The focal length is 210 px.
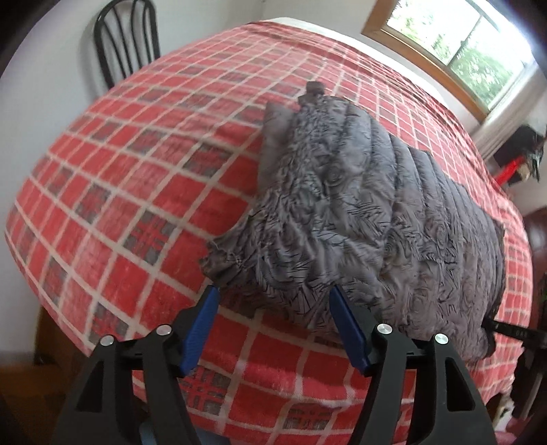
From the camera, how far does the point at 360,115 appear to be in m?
0.217

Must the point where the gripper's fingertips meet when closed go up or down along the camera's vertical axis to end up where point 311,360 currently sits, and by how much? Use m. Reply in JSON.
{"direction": "down", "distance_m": 0.074}

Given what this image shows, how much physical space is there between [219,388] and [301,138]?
0.221 meters

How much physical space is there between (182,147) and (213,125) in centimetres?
5.3

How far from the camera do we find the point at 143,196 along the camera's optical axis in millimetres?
187

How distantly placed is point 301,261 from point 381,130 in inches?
8.30

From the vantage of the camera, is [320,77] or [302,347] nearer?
[302,347]

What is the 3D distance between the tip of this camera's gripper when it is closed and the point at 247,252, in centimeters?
2.7

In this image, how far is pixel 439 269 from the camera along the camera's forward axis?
15.2cm

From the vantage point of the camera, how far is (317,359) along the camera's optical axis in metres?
0.156

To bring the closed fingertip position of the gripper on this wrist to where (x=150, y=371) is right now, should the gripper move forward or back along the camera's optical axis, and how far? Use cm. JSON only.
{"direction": "back", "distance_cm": 8.2}

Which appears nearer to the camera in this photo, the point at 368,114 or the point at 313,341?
the point at 313,341

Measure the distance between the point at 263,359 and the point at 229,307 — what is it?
5.2 cm

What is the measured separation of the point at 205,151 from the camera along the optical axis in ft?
0.721

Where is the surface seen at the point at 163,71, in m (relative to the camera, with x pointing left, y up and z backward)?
(0.222, 0.330, -0.293)

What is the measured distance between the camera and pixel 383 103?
360 millimetres

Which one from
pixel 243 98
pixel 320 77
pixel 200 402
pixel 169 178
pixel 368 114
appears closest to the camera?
pixel 200 402

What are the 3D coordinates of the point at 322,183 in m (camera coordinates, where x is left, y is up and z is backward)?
(-0.040, 0.039, -0.161)

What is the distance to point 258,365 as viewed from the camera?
0.483 feet

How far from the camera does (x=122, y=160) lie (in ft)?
0.656

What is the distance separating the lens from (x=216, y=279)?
134mm

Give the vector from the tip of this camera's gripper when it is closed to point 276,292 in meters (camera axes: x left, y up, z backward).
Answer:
(-0.003, -0.004, -0.002)

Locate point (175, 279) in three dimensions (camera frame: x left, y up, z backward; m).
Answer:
(0.082, -0.040, -0.163)

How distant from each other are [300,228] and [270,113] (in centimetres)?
13.9

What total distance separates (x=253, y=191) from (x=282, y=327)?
13.2cm

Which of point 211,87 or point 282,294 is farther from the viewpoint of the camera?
point 211,87

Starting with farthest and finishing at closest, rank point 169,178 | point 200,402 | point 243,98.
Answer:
point 243,98, point 169,178, point 200,402
